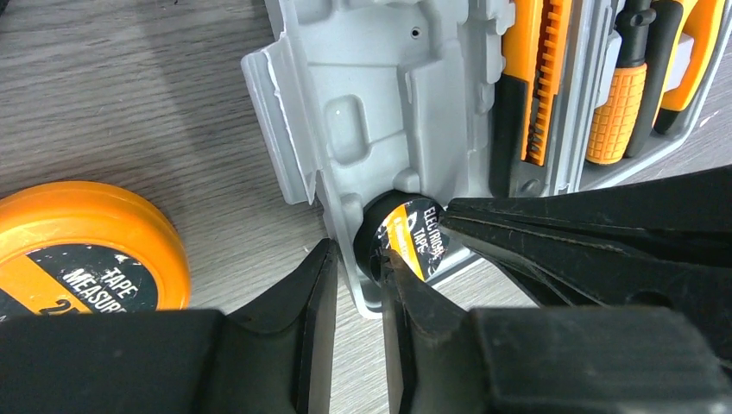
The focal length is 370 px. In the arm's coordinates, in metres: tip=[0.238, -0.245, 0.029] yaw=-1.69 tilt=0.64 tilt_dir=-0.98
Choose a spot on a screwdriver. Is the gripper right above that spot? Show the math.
Screwdriver: at (616, 116)
Going straight down, the gripper lands at: (358, 253)
Error right in the picture ≈ 0.149 m
Error up in the picture ≈ 0.040 m
Picture right, in the arm's axes = (cos(yaw), sin(yaw)) = (cos(-1.69), sin(-1.69)) = (-0.119, -0.993)
Picture up, in the arm's axes = (-sin(yaw), cos(yaw)) = (0.993, -0.119)
Move = error right * picture right + error up * picture up = 0.149 * (-0.119, -0.993) + 0.040 * (0.993, -0.119) = (0.022, -0.153) m
Target = tip + move = (0.238, -0.245) + (0.022, -0.153) = (0.260, -0.398) m
Distance to move = sqrt(0.022^2 + (-0.153)^2) = 0.155 m
Lined up (within 0.02 m)? 0.155 >= 0.02, so no
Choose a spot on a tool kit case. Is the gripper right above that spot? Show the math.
Tool kit case: at (443, 99)
Going straight down, the gripper lands at: (358, 253)
Error right in the picture ≈ 0.035 m
Error up in the picture ≈ 0.058 m
Picture right, in the arm's axes = (cos(yaw), sin(yaw)) = (cos(-1.69), sin(-1.69)) = (-0.119, -0.993)
Picture up, in the arm's axes = (-sin(yaw), cos(yaw)) = (0.993, -0.119)
Move = error right * picture right + error up * picture up = 0.035 * (-0.119, -0.993) + 0.058 * (0.993, -0.119) = (0.053, -0.042) m
Target = tip + move = (0.238, -0.245) + (0.053, -0.042) = (0.291, -0.287) m
Distance to move = sqrt(0.053^2 + (-0.042)^2) = 0.068 m
Lined up (within 0.02 m)? 0.068 >= 0.02, so no
